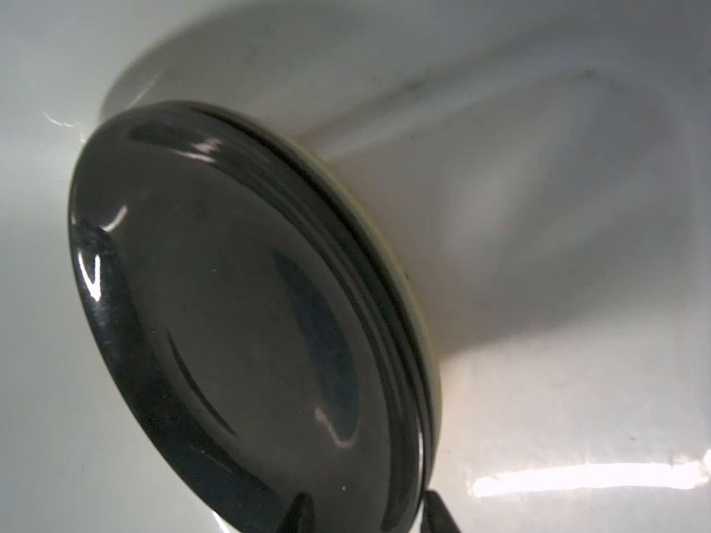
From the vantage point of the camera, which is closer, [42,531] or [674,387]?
[674,387]

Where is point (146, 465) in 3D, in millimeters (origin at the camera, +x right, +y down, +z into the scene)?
(-109, 99, 192)

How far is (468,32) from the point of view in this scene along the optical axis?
0.078 metres

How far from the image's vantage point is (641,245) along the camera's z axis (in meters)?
0.076

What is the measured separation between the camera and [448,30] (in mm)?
79

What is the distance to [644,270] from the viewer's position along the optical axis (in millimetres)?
76

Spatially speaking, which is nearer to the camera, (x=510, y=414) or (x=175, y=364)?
(x=510, y=414)

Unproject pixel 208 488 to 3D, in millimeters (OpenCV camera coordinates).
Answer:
(-58, 82, 143)

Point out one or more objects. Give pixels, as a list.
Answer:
- black plate (232, 318)

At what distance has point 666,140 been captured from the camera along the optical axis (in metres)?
0.069

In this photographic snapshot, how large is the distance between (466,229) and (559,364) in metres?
0.038

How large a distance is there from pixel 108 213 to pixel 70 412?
0.354 ft

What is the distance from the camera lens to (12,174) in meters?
0.142

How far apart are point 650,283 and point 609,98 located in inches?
1.39

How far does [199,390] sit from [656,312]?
0.144m

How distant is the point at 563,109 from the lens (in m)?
0.076

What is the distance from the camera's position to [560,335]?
0.289 ft

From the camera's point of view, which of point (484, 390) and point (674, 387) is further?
point (484, 390)
